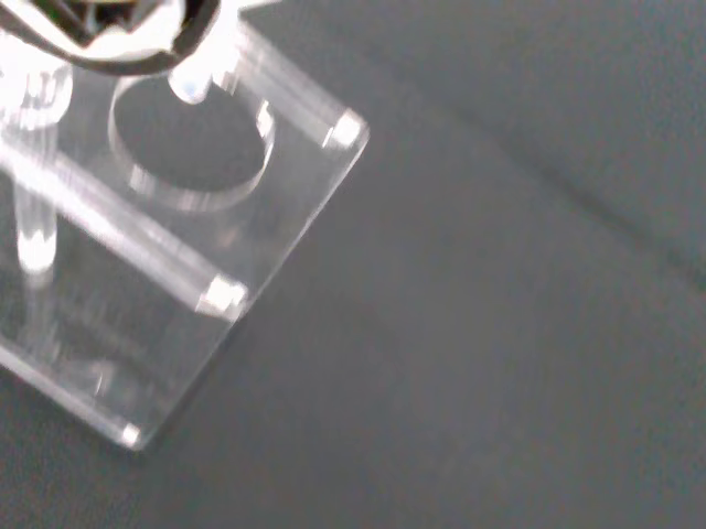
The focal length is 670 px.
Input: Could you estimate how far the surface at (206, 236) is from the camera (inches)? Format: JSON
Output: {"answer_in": 15.5}
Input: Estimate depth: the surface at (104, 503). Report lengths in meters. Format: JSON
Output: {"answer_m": 0.327}
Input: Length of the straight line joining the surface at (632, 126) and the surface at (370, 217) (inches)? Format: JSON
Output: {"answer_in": 11.1}
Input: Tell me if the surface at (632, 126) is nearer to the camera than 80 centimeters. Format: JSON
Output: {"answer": true}
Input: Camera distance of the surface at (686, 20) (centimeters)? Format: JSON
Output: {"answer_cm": 67.8}
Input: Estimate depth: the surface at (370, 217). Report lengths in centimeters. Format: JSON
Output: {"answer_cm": 44.6}
